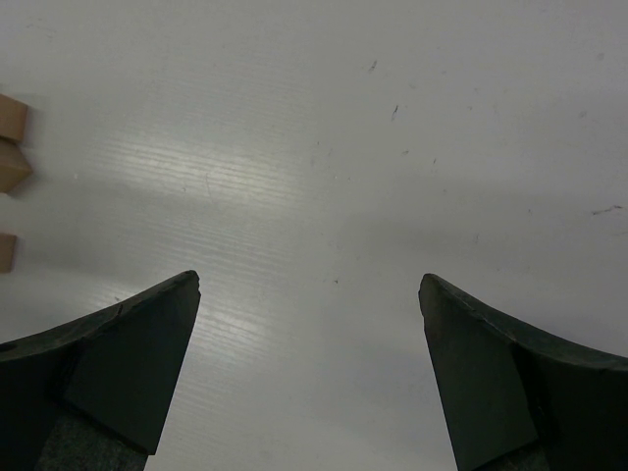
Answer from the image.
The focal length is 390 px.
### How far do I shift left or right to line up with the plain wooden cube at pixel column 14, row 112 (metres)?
0.227 metres left

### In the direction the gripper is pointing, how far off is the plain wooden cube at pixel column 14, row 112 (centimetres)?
approx. 17.0 centimetres

